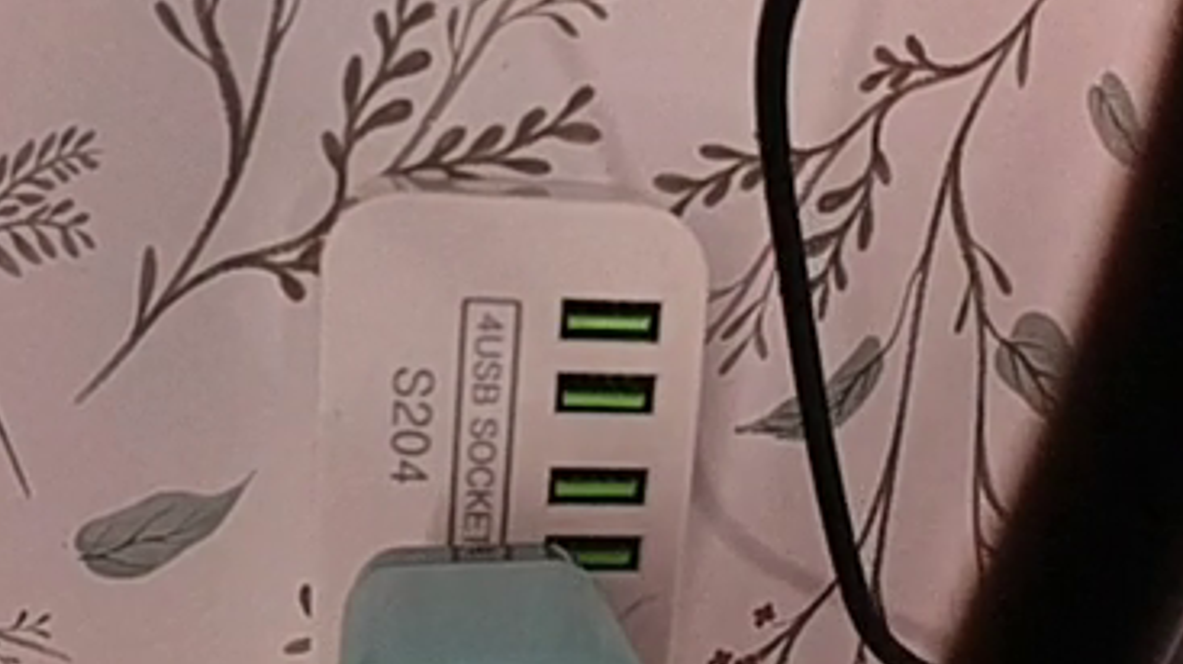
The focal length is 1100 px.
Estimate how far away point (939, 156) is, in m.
0.169
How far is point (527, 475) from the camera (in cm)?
13.6
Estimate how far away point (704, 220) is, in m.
0.167
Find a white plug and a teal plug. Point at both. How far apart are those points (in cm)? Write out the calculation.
White plug: pixel (510, 336), depth ≈ 13.5 cm
Teal plug: pixel (481, 662), depth ≈ 8.1 cm
Difference in the image plane ≈ 1.9 cm
Depth difference = 13.5 − 8.1 = 5.4 cm
Straight-line distance = √(difference in the image plane² + depth difference²) = √(1.9² + 5.4²) = 5.7 cm
